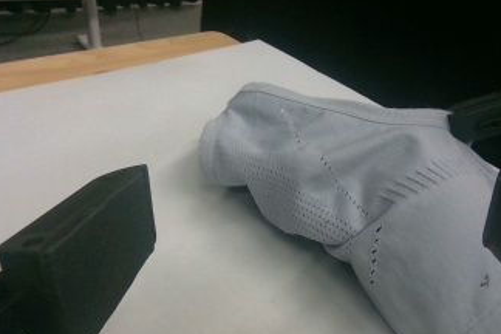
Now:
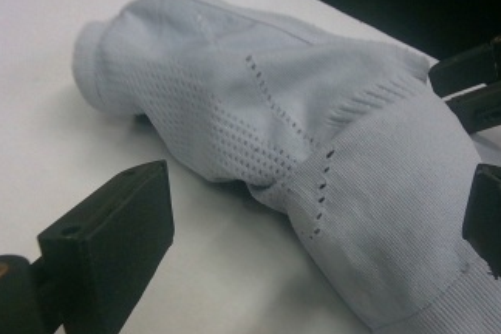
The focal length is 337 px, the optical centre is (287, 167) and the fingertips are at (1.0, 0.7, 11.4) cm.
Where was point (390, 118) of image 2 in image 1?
[423, 201]
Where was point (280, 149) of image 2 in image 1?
[344, 221]
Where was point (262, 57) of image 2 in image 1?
[331, 155]
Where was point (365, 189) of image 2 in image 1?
[404, 256]
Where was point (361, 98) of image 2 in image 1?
[402, 182]
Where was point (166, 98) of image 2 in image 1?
[262, 182]
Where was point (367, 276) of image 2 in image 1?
[409, 317]
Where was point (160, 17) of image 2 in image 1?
[253, 112]
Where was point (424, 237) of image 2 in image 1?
[448, 294]
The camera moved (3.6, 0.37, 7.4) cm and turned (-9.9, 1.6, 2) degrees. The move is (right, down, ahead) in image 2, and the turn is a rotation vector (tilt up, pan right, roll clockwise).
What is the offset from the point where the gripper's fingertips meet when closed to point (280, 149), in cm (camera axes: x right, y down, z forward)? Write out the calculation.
Match in image 1: (344, 221)
Lens distortion: small
Corrected for the turn = (344, 221) rotated by (9.9, -1.6, -2) degrees = (335, 160)
Disparity in x = 335 - 280 = 55 px
Pixels from centre = 335 - 287 = 48 px
Depth = (focal length * move right - pixels from centre * move ahead) / disparity = (337 * 3.6 - 48 * 7.4) / 55 = (1213.2 - 355.2) / 55 = 858 / 55 = 15.6 cm
Right of the camera = (x - centre x) * depth / focal length = (280 - 287) * 15.6 / 337 = -0.3 cm
Down from the camera = (y - centre y) * depth / focal length = (149 - 167) * 15.6 / 337 = -0.8 cm
Offset = (right, down, depth) - fingertips = (-0.3, -0.8, 15.6) - (1.0, 0.7, 11.4) = (-1.3, -1.5, 4.2) cm
Between the fingers? no
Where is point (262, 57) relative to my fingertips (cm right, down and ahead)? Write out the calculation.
Match in image 1: (331, 155)
Lens distortion: small
Corrected for the turn = (331, 155) rotated by (9.9, -1.6, -2) degrees = (321, 94)
Disparity in x = 321 - 262 = 59 px
Pixels from centre = 321 - 287 = 34 px
Depth = (focal length * move right - pixels from centre * move ahead) / disparity = (337 * 3.6 - 34 * 7.4) / 59 = (1213.2 - 251.6) / 59 = 961.6 / 59 = 16.3 cm
Right of the camera = (x - centre x) * depth / focal length = (262 - 287) * 16.3 / 337 = -1.2 cm
Down from the camera = (y - centre y) * depth / focal length = (57 - 167) * 16.3 / 337 = -5.3 cm
Offset = (right, down, depth) - fingertips = (-1.2, -5.3, 16.3) - (1.0, 0.7, 11.4) = (-2.2, -6.0, 4.9) cm
Between the fingers? no
